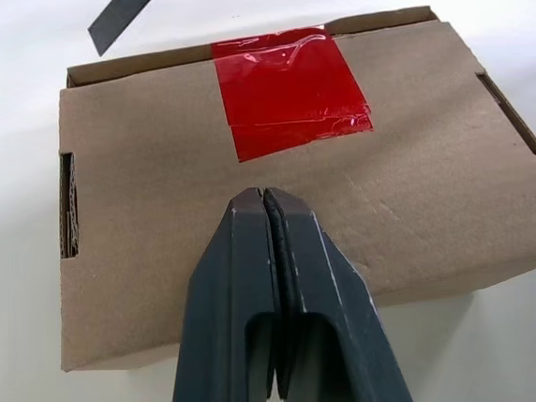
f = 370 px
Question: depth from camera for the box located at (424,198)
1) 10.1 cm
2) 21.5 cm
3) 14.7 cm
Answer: 1

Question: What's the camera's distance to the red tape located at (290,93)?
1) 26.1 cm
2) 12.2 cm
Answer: 2

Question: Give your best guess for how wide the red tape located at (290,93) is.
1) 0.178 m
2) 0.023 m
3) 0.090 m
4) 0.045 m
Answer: 4

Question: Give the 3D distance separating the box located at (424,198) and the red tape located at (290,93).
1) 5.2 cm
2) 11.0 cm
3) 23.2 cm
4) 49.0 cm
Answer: 1

